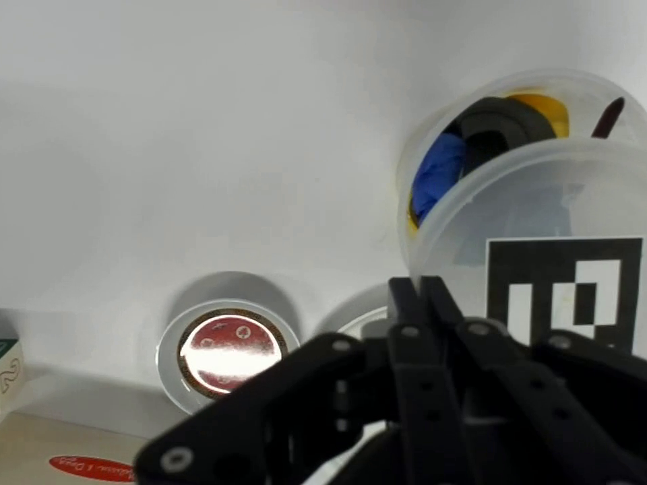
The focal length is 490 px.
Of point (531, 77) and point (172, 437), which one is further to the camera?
point (531, 77)

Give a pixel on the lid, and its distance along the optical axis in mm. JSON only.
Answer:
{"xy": [572, 208], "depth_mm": 177}

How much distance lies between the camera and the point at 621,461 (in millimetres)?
74

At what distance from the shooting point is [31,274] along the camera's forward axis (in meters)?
0.284

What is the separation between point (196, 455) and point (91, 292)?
234 millimetres

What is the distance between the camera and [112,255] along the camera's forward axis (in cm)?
28.4

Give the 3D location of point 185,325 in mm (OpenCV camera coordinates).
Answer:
(-82, 49, 293)

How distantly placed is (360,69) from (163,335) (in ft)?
0.611

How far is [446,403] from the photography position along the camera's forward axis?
9.2 centimetres

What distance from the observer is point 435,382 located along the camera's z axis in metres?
0.098

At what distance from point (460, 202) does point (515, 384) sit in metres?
0.092

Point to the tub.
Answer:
(595, 91)

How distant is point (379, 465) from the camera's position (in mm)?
85

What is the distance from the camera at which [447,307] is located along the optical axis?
0.468 feet

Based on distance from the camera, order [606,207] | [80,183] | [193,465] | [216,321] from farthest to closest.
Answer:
[216,321], [80,183], [606,207], [193,465]

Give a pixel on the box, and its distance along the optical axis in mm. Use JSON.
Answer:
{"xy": [45, 448], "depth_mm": 291}

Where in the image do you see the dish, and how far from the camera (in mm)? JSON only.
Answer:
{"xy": [168, 364], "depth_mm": 301}

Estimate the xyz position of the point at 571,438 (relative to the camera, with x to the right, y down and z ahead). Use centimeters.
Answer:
(4.1, 3.2, 8.0)

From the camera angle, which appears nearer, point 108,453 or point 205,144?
point 205,144

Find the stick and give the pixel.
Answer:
(608,119)

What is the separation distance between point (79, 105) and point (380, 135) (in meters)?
0.158

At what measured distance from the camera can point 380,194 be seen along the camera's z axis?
28.3cm

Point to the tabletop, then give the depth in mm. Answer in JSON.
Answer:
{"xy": [130, 168], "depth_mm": 269}
